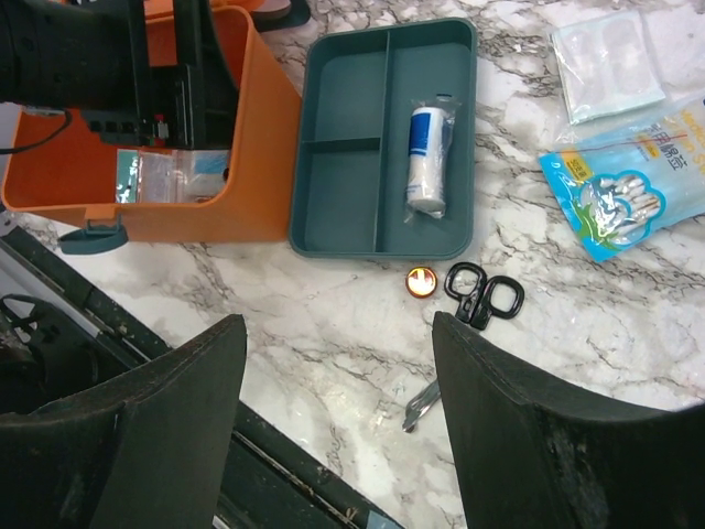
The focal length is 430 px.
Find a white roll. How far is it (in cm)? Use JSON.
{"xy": [430, 137], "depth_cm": 35.5}
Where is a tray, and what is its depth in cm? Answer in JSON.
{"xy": [368, 76], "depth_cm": 41.6}
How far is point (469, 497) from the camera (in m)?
0.102
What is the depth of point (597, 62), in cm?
35.3
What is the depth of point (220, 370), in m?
0.118
